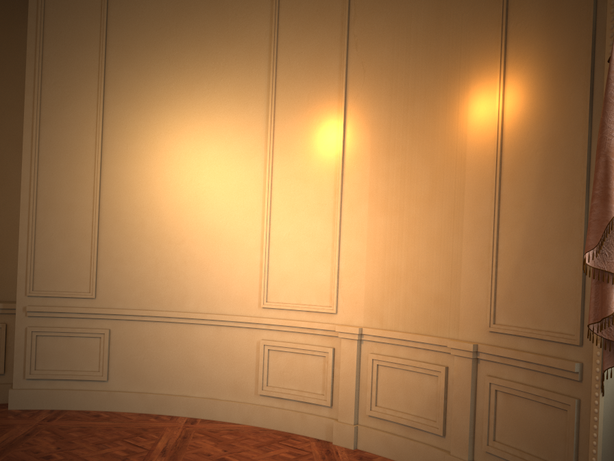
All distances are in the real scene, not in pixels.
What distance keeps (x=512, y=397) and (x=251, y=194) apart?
8.75 ft

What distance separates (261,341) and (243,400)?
0.53m

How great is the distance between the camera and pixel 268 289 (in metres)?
4.95

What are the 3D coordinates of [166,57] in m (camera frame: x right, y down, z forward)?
(-1.21, -1.49, 5.40)

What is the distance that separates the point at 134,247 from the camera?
532 cm

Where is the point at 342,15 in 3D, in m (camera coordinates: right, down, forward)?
(0.28, -1.64, 4.77)

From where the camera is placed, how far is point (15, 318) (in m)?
5.46

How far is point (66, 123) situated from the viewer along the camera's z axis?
5392 millimetres

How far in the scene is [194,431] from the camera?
4.65 metres

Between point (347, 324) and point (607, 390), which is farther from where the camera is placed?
point (347, 324)

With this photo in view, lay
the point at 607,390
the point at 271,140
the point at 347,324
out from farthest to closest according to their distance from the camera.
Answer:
the point at 271,140 → the point at 347,324 → the point at 607,390

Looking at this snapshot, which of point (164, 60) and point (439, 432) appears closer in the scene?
point (439, 432)

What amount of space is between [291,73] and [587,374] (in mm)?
3242

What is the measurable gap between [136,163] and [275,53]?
5.00 ft

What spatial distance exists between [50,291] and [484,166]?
377 centimetres

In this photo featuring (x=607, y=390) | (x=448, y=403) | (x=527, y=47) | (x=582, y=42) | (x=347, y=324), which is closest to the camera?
(x=607, y=390)

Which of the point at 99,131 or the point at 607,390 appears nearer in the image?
the point at 607,390

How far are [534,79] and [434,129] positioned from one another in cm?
82

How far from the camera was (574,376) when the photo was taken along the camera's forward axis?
294 cm

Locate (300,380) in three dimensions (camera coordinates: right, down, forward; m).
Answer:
(-0.05, 1.18, 4.73)

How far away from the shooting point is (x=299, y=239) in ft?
15.9

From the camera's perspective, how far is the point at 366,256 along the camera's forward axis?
445 centimetres

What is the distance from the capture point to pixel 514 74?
11.7 feet
